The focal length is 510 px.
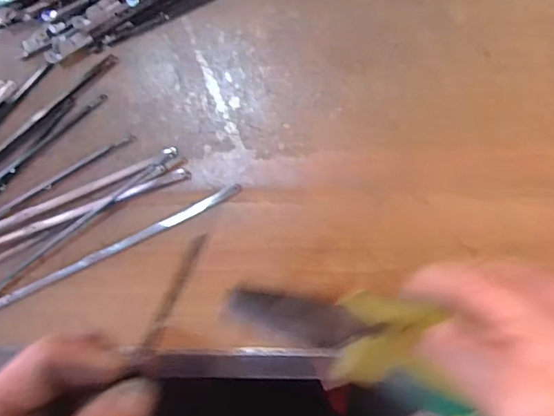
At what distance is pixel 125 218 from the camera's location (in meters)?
0.29

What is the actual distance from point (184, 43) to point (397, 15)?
0.11 metres

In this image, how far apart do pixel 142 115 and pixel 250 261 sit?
0.10m

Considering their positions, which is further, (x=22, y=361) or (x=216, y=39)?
(x=216, y=39)

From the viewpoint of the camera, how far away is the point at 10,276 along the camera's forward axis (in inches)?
11.84

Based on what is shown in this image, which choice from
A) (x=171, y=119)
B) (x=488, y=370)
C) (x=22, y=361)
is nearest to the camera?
(x=488, y=370)

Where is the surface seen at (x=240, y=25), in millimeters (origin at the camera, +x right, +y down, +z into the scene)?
(-20, -98, 275)

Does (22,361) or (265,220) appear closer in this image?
(22,361)

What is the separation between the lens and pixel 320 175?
0.28 m

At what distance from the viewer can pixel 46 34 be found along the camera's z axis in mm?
284

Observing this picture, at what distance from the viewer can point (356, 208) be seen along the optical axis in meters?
0.27

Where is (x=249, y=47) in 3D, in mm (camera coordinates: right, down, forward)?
(-15, -86, 276)

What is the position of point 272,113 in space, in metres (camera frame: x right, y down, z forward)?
(-0.002, -0.051, 0.277)

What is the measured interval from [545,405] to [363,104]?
16.6 centimetres

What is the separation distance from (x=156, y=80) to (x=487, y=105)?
0.17 m

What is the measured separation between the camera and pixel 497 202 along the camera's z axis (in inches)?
10.25

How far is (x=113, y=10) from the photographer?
27.4cm

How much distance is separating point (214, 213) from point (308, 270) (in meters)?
0.06

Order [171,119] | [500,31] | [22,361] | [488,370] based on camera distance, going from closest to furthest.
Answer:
[488,370] → [22,361] → [500,31] → [171,119]

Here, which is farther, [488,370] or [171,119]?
[171,119]

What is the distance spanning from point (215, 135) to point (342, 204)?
3.10 inches

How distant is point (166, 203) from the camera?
28.7cm

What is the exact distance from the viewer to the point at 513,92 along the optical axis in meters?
0.26
